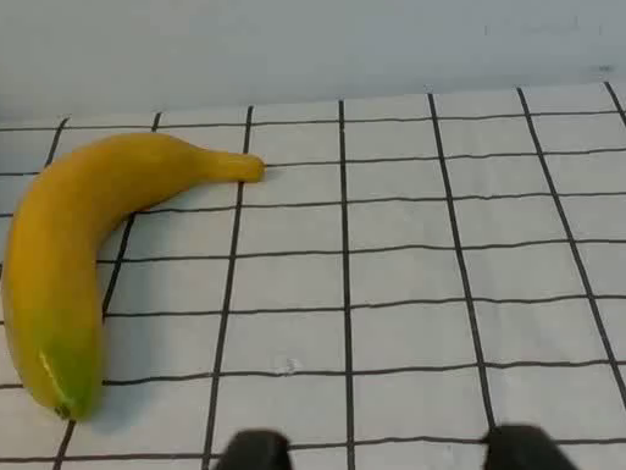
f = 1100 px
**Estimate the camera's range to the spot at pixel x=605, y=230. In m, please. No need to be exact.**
0.45 m.

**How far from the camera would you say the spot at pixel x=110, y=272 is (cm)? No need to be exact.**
45 cm.

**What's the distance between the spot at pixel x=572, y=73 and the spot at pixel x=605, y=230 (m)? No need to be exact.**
0.15 m.

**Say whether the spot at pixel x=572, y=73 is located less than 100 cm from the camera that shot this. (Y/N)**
Y.

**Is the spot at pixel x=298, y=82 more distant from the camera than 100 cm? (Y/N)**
N.

